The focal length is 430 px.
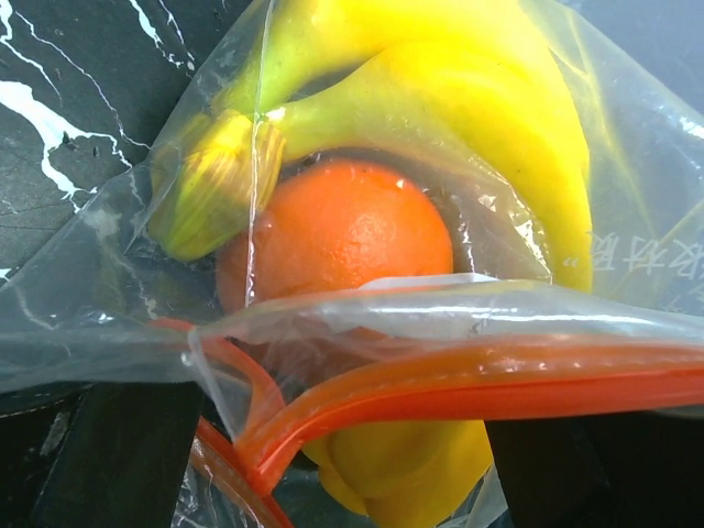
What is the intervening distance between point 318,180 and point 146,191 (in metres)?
0.062

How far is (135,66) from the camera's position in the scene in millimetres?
142

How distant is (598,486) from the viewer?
69 mm

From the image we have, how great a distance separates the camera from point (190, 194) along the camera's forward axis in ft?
0.348

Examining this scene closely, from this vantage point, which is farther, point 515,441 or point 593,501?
point 515,441

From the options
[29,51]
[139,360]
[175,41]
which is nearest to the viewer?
[139,360]

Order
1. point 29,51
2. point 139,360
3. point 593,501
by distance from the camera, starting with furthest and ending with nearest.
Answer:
point 29,51 > point 139,360 > point 593,501

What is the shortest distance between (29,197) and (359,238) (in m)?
0.091

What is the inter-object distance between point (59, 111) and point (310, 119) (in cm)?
7.4

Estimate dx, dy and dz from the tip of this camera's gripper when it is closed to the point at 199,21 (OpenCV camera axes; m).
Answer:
(-0.053, -0.112, 0.013)

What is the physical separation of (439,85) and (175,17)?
0.340 feet

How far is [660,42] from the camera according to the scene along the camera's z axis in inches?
14.76

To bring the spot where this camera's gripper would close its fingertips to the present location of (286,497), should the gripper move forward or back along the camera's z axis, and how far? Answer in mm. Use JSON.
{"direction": "forward", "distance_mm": 20}

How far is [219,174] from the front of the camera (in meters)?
0.106

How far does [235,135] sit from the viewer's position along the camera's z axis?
10.9cm

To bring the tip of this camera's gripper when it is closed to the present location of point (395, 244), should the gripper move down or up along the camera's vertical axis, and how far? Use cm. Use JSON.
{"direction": "up", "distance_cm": 2.5}

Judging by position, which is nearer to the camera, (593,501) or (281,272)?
(593,501)

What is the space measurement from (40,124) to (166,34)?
58 millimetres

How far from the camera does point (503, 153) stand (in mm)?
122

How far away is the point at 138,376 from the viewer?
9.3cm

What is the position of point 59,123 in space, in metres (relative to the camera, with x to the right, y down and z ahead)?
(-0.083, -0.042, 0.124)

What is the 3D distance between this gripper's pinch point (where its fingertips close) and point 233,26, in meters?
0.117

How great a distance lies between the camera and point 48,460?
0.212 feet

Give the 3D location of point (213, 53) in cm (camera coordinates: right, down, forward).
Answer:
(-4.9, -8.0, 16.0)

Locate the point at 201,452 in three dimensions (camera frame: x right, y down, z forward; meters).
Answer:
(-0.046, 0.060, 0.138)

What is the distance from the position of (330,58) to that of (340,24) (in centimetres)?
1.0

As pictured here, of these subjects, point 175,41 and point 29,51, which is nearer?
point 29,51
